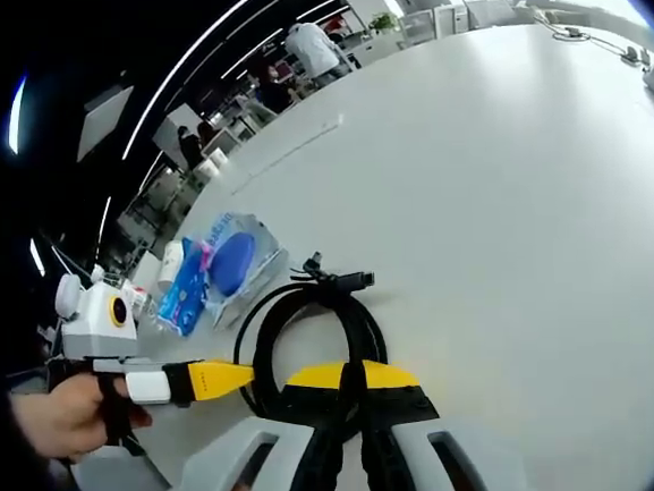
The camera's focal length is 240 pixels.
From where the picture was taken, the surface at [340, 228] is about 0.205 metres away.
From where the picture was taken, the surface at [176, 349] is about 0.278 metres away.
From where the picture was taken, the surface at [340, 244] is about 0.193 metres away.
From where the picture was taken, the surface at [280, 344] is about 0.168 metres away.
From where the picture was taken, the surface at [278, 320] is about 0.170 metres away.
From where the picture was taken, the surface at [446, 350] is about 0.100 metres away.
